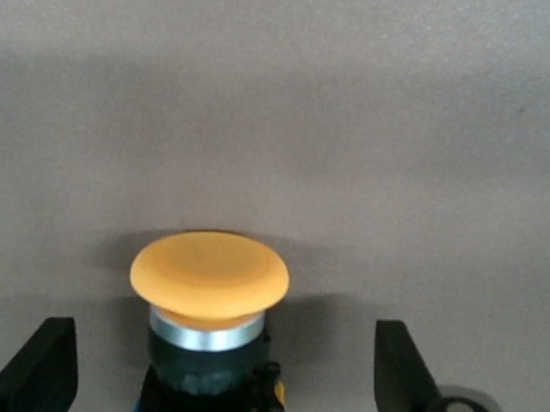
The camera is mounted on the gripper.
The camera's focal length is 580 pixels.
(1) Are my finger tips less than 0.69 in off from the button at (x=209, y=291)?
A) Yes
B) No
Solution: B
